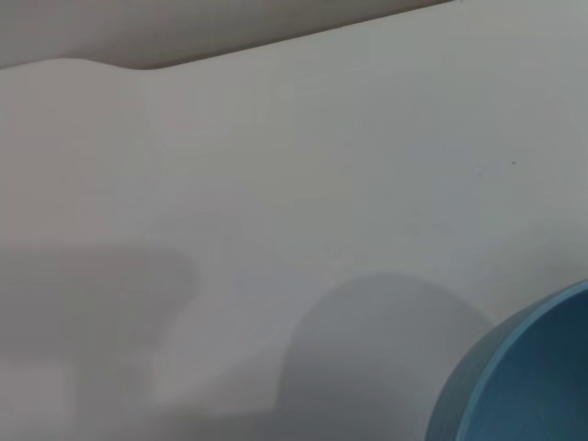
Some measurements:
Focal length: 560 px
nearest to cam (the point at (46, 283)|the point at (367, 53)): point at (46, 283)
sensor-to-point at (108, 230) distance (cm): 29.4
farther target (the point at (383, 63), the point at (96, 355)): point at (383, 63)
the point at (383, 63) to the point at (367, 53) dist (cm): 1.3
depth of the point at (354, 51) (cm): 39.2
